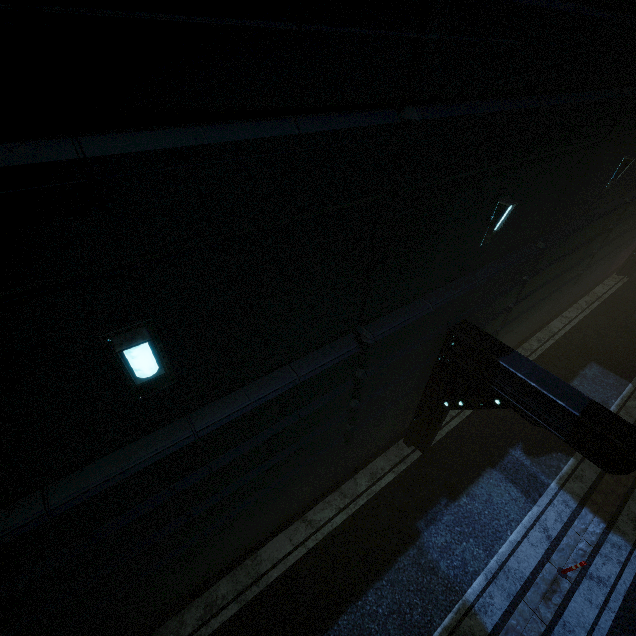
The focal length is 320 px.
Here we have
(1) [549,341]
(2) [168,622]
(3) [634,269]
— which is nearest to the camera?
(2) [168,622]

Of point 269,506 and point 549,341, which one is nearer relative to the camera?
point 269,506

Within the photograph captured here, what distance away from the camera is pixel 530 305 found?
10.4 metres

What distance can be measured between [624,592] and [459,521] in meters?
3.75

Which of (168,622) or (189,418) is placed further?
(168,622)

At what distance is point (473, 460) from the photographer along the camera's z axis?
32.3 feet

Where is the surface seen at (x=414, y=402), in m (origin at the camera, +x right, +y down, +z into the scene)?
(2.86, 2.51, 9.44)

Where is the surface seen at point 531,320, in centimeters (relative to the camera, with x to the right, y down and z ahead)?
(862, 12, 1289)

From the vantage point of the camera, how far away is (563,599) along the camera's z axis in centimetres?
743

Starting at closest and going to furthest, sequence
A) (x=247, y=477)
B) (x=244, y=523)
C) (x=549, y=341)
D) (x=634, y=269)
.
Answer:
(x=247, y=477) → (x=244, y=523) → (x=549, y=341) → (x=634, y=269)

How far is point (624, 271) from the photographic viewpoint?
1821 cm

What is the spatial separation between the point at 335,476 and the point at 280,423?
487cm

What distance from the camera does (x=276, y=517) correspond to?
783 cm

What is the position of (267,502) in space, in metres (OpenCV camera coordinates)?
(-1.01, 3.70, 6.40)

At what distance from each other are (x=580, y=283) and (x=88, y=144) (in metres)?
18.8

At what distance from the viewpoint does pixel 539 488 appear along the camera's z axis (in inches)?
366

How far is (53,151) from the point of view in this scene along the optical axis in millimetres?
1800

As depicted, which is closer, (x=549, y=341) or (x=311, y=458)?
(x=311, y=458)

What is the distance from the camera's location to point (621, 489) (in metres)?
9.33

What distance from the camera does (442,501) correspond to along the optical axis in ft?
29.3

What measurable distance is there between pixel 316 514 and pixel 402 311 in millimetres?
6253

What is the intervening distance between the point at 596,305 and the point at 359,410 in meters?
16.5

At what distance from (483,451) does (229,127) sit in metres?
11.2
